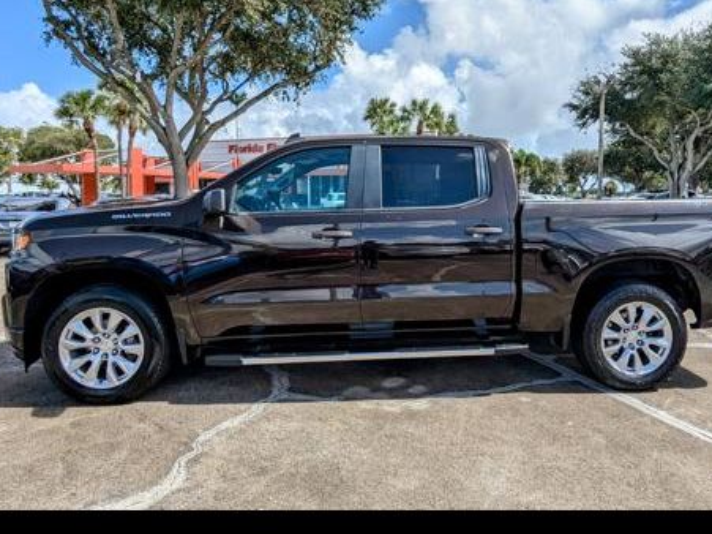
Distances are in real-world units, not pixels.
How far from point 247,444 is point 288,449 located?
0.28 metres

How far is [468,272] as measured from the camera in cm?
398

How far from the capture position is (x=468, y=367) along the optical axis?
15.2 feet

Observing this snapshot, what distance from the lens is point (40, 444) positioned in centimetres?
356

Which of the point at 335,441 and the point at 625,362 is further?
the point at 625,362

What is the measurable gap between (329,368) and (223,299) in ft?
3.89

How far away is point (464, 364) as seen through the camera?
4707 millimetres

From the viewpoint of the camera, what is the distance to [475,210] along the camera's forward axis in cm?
400

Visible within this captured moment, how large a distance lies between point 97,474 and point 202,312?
1242mm

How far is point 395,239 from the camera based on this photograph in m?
3.95

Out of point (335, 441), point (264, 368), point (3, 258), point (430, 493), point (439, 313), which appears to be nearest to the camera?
point (430, 493)

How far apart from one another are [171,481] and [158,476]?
98 mm

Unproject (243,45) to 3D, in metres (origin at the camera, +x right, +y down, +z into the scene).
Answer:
(-3.13, -6.24, 14.64)

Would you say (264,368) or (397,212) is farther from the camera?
(264,368)

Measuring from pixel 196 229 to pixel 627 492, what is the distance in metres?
3.29

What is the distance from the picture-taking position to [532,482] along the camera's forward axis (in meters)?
2.88

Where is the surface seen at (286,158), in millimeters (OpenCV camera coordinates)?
(-540, -858, 4155)

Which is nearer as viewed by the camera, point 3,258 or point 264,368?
point 264,368

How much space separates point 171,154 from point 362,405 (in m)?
13.5

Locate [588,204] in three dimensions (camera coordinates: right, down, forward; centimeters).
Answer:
(187, -50, 405)

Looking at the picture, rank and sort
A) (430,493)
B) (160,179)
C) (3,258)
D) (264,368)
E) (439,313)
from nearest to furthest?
(430,493), (439,313), (264,368), (3,258), (160,179)

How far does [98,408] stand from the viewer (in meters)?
4.09

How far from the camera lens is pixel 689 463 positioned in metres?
2.98
